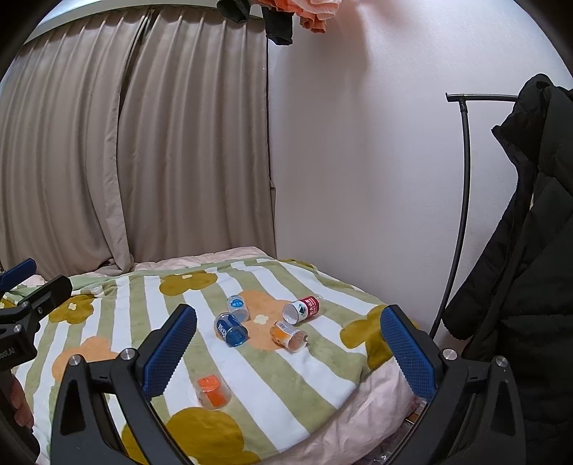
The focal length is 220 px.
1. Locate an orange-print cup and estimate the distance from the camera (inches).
(288, 335), 17.9 in
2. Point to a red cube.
Not in view
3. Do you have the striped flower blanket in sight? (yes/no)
Yes
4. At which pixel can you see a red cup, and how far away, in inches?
(302, 309), 22.1 in
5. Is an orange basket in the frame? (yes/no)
No
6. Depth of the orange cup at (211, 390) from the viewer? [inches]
About 13.1 in
